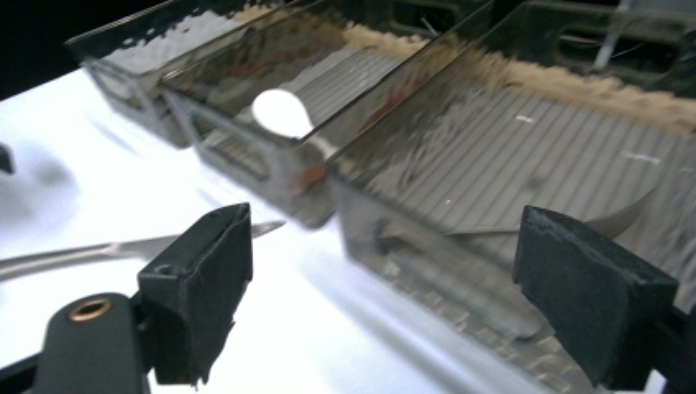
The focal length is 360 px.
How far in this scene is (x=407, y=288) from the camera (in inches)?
7.80

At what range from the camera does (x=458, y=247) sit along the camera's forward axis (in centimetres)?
14.4

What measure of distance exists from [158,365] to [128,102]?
1.179 ft

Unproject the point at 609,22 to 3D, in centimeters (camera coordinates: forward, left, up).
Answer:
(27.5, -20.3, 13.6)

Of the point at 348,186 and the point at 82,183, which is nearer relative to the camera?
the point at 348,186

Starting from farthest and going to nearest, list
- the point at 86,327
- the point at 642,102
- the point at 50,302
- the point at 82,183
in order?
the point at 82,183, the point at 642,102, the point at 50,302, the point at 86,327

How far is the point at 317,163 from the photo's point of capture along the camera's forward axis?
0.716 ft

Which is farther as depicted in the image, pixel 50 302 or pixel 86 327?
pixel 50 302

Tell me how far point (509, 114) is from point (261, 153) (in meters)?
0.222

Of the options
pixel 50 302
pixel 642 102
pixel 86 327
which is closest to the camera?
pixel 86 327

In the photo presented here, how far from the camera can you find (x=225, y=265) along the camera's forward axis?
0.253 ft

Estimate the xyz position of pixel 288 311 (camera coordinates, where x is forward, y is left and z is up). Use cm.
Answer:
(21.1, 3.5, -6.7)

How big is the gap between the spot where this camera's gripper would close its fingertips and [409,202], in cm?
14.9

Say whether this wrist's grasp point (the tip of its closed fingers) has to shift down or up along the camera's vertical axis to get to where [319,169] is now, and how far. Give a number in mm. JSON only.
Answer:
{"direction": "up", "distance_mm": 24}

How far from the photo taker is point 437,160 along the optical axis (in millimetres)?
283

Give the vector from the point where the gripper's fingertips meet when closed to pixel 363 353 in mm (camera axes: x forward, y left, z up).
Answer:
(76, 0, -77)

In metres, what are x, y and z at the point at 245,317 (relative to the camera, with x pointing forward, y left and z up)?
(0.212, 0.061, -0.072)

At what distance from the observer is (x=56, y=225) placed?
288 millimetres

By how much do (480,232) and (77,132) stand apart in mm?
421

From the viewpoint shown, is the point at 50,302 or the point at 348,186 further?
the point at 50,302

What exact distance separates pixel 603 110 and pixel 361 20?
26.6cm

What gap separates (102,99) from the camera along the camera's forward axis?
1.414 feet

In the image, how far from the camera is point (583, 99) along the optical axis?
312mm

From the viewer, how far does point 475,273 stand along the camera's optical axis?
14.7cm

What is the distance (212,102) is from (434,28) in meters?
0.240

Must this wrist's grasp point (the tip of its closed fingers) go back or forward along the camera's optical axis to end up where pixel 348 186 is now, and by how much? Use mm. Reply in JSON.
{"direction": "forward", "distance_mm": 62}

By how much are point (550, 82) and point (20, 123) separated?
577 mm
